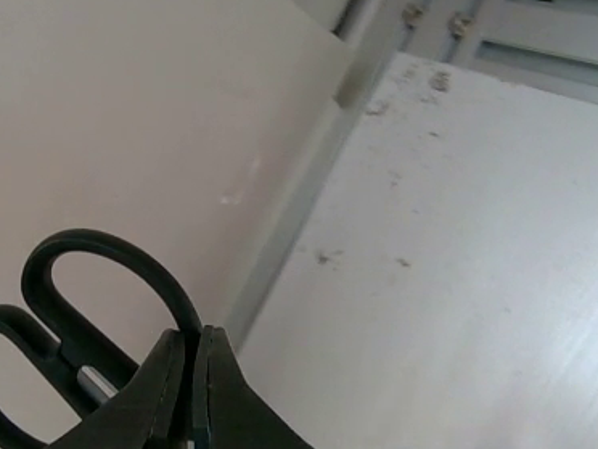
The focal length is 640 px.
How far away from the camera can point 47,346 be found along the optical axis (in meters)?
0.148

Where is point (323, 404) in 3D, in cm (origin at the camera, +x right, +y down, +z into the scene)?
(1.2, 8.8, 31.0)

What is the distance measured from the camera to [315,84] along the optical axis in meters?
0.353

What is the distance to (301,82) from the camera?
345 millimetres

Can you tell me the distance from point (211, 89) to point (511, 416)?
19.7 cm

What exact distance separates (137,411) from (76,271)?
0.744ft

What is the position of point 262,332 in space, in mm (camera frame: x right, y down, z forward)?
(-20, 59, 346)

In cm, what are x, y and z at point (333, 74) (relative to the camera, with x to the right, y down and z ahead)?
(1.8, -8.1, 35.8)

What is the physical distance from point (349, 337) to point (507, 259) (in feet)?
0.267

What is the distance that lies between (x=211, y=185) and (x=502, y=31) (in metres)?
0.162

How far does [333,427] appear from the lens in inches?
11.97

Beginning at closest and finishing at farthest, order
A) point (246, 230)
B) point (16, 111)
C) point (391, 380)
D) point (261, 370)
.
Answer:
1. point (16, 111)
2. point (391, 380)
3. point (261, 370)
4. point (246, 230)

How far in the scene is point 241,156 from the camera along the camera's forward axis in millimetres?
338

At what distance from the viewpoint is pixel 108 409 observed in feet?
0.301

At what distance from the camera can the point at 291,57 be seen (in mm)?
335

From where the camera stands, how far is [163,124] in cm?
29.9

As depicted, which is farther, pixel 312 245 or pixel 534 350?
pixel 312 245

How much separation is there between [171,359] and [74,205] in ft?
0.616

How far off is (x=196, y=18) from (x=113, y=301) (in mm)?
146

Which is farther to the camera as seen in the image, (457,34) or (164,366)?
(457,34)

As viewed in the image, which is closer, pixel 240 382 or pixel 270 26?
pixel 240 382

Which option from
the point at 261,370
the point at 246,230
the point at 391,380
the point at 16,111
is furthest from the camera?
the point at 246,230

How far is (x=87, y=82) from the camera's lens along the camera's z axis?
266mm
